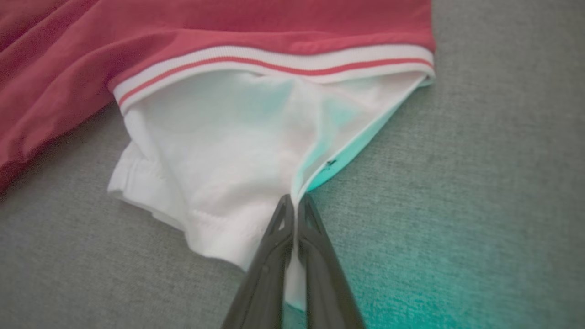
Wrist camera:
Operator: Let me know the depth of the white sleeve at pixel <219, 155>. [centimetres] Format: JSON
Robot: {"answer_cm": 10.3}
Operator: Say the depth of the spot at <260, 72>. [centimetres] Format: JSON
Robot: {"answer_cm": 10.1}
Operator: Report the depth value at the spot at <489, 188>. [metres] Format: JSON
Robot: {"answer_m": 0.088}
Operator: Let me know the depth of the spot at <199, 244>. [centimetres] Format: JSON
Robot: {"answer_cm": 9.3}
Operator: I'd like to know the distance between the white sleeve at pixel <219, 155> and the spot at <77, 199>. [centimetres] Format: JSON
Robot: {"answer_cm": 8.2}
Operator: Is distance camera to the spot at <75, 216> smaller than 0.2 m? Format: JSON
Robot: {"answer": true}
